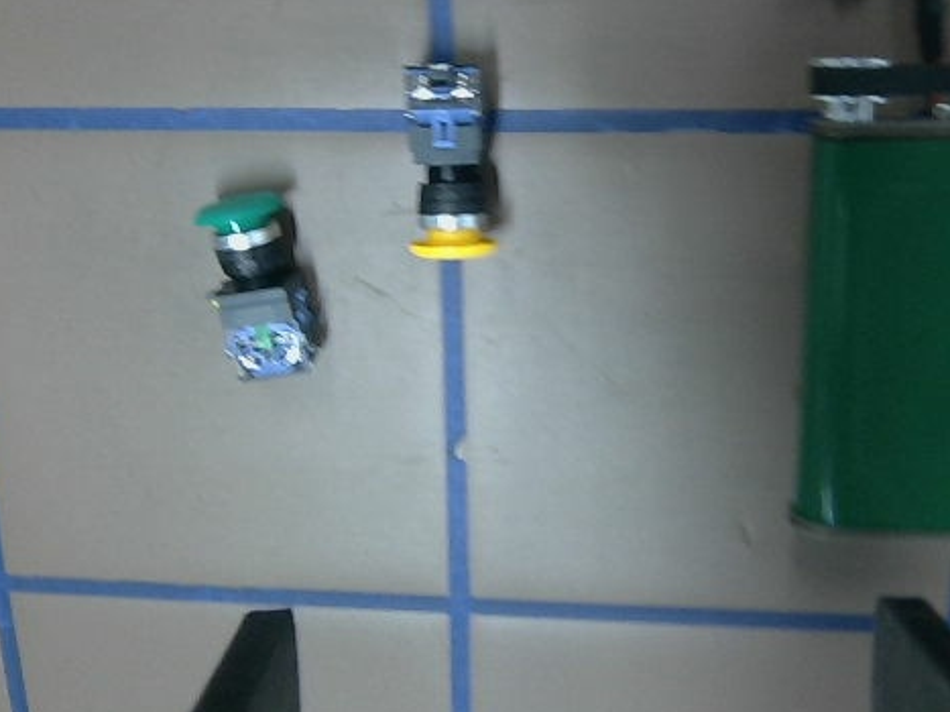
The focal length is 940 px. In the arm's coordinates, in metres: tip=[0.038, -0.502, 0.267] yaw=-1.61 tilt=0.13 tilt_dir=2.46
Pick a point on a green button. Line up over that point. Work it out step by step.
Green button: pixel (243, 212)
Spot straight below the gripper: (580, 284)
Error right in the picture ≈ -0.141 m
Error up in the picture ≈ 0.040 m
Picture right, in the arm's axes = (cos(yaw), sin(yaw)) = (cos(-1.61), sin(-1.61)) = (-0.039, -0.999)
Picture up, in the arm's axes = (-sin(yaw), cos(yaw)) = (0.999, -0.039)
Move = error right × picture right + error up × picture up = -0.141 × (-0.039, -0.999) + 0.040 × (0.999, -0.039) = (0.045, 0.139) m
Goal = tip + move = (0.038, -0.502) + (0.045, 0.139) = (0.083, -0.363) m
Length of the move = √(0.045² + 0.139²) = 0.146 m
Lined up to begin with (within 0.02 m)? 0.146 ≥ 0.02, so no
